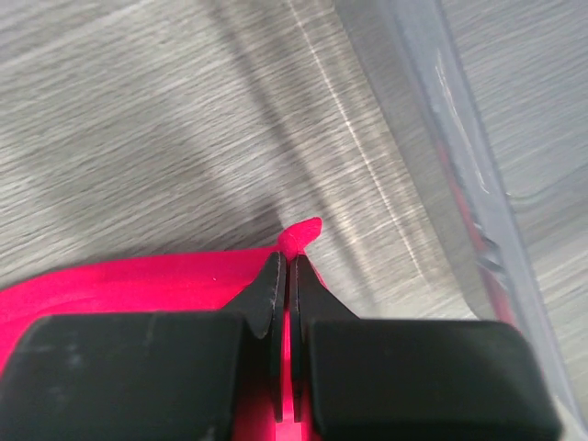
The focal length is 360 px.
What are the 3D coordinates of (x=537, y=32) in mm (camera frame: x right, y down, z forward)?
(113, -88, 167)

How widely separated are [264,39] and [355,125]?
0.053m

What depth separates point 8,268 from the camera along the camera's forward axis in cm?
14.9

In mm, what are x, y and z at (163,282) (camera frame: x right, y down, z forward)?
(-57, 27, 156)

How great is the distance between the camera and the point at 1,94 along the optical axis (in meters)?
0.134

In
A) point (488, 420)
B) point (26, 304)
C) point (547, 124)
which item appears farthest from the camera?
point (547, 124)

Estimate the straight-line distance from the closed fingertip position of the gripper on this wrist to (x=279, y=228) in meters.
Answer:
0.023

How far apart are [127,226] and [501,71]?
185 millimetres

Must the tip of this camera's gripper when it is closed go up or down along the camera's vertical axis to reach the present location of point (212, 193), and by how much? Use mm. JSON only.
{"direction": "up", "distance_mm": 30}

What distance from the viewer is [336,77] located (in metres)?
0.156

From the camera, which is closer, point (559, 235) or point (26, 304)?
point (26, 304)

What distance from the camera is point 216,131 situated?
0.498 feet

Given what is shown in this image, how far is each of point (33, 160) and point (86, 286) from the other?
0.055 m

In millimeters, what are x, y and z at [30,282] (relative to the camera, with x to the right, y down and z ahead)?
(-111, 26, 149)

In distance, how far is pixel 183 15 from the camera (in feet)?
0.457

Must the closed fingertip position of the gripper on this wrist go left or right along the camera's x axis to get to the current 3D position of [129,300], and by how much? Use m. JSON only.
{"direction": "left", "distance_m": 0.070}

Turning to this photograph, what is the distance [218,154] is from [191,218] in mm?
30

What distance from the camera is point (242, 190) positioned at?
0.523ft

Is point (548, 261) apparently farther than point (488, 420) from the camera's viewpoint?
Yes

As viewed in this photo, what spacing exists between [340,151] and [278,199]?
0.117 ft

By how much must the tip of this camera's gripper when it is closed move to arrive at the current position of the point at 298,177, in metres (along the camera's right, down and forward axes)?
(0.004, -0.037, 0.013)

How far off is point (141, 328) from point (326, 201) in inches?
5.45

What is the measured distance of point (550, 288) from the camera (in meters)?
0.205

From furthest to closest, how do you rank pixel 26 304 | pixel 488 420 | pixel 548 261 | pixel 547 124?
1. pixel 548 261
2. pixel 547 124
3. pixel 26 304
4. pixel 488 420

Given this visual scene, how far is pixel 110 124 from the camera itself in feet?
0.470

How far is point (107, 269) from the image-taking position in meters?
0.152

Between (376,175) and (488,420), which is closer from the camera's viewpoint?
(488,420)
